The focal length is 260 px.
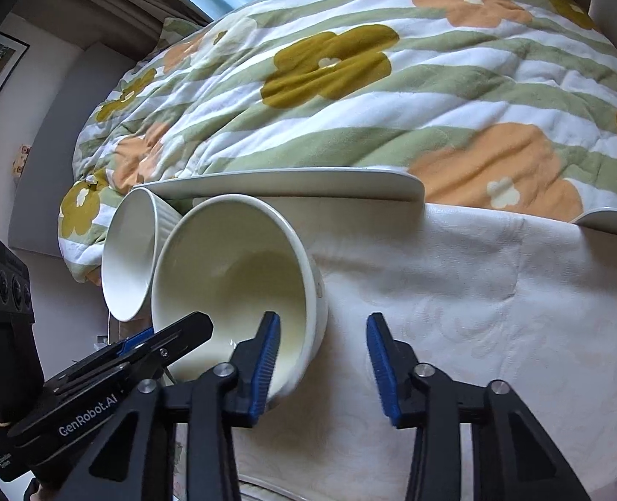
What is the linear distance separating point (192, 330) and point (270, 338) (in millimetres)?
67

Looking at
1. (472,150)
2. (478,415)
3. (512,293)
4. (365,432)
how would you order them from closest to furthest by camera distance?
(478,415), (512,293), (365,432), (472,150)

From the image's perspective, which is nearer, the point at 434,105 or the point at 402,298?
the point at 402,298

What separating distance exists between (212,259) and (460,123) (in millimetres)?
369

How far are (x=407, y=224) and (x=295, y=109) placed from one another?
0.38 meters

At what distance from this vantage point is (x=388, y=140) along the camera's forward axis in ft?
1.11

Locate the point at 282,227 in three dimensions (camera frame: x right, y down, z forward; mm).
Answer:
(-11, -10, 112)

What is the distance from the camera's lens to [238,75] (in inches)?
20.12

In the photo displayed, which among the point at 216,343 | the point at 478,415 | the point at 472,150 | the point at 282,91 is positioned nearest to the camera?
the point at 478,415

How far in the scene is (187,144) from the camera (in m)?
0.55

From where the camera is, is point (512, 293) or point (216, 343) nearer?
point (512, 293)

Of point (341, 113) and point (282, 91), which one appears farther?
point (282, 91)

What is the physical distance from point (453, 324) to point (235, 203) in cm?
13.3

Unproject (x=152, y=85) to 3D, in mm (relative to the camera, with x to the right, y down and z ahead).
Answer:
(-571, -592, 677)

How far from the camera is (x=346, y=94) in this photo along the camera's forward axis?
383 millimetres

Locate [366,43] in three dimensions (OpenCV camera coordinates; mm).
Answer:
(108, -410, 388)

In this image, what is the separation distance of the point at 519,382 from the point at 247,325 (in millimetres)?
180

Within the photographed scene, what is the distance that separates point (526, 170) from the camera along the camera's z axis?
0.26m

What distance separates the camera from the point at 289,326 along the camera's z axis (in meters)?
0.16

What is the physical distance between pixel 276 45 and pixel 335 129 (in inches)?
14.50

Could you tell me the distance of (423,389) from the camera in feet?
0.22

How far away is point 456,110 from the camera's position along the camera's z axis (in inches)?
12.04

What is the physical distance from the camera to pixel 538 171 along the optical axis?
0.25 metres
